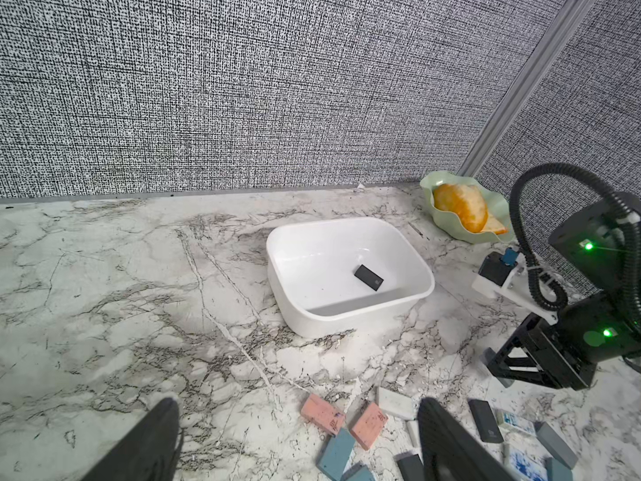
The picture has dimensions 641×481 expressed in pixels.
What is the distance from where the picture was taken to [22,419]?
24.8cm

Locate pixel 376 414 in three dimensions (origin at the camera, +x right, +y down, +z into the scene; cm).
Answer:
(6.3, 18.7, 35.1)

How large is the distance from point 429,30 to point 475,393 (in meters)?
0.592

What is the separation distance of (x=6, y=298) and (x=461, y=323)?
620 mm

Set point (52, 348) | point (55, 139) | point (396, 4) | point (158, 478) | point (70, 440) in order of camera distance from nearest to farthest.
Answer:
point (158, 478) → point (70, 440) → point (52, 348) → point (55, 139) → point (396, 4)

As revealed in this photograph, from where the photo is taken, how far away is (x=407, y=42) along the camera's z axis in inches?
23.14

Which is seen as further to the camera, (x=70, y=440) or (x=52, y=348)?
(x=52, y=348)

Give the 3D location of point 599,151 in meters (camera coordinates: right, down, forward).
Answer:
(0.586, -0.179, 0.695)

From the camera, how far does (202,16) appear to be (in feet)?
1.351

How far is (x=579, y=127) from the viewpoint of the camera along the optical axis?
71.8 centimetres

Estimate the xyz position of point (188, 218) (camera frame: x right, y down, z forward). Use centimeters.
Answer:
(-22.0, -3.4, 47.6)

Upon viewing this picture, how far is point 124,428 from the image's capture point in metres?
0.270

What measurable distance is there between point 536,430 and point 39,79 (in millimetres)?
779

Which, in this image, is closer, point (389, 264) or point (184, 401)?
point (184, 401)

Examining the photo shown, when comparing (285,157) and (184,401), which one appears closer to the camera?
(184,401)

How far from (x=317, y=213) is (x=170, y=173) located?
282 mm

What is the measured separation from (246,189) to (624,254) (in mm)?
535

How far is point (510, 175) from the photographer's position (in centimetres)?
83.4

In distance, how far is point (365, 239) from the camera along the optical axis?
536 mm

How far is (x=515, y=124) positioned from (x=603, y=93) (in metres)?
0.165

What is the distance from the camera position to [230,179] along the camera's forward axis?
22.95 inches

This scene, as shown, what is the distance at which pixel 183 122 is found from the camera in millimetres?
482

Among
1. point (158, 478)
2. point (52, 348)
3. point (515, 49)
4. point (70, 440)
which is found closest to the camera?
point (158, 478)
